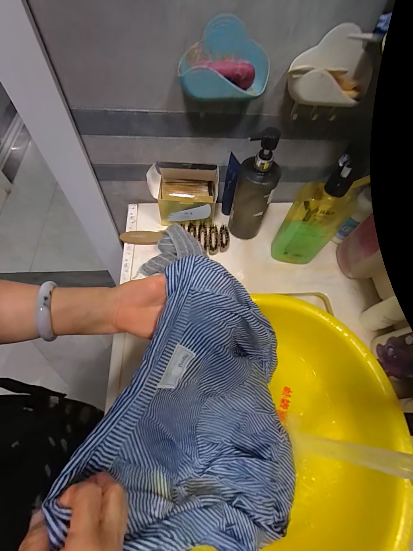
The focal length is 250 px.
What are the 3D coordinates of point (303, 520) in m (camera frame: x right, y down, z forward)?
(0.146, 0.368, 0.373)

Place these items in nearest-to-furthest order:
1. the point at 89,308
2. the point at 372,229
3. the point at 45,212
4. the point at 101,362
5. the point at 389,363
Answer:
the point at 89,308, the point at 389,363, the point at 372,229, the point at 101,362, the point at 45,212

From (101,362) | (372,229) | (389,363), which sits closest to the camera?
(389,363)

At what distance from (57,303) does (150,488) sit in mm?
246

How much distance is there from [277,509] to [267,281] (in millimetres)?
360

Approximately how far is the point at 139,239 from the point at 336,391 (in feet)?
1.469

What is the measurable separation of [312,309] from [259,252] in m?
0.160

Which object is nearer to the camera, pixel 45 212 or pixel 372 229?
pixel 372 229

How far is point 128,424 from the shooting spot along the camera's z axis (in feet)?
0.910

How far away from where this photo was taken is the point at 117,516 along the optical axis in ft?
0.692

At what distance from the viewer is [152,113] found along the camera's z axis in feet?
1.293

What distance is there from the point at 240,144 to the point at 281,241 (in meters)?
0.190

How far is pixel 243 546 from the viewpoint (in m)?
0.311

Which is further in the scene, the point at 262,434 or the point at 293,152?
the point at 293,152

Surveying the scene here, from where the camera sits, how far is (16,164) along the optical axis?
5.664ft

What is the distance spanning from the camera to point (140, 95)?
463 mm

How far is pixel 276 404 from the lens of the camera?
44.7cm

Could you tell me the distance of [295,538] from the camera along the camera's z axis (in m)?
0.356

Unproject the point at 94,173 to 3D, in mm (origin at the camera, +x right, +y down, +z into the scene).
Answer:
(-219, -198, 482)

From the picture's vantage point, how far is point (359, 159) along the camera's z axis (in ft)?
1.024

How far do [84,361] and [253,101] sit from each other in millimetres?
1134

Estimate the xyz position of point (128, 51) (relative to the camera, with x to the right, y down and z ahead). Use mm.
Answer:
(-113, -324, 359)

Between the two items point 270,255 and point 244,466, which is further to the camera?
point 270,255
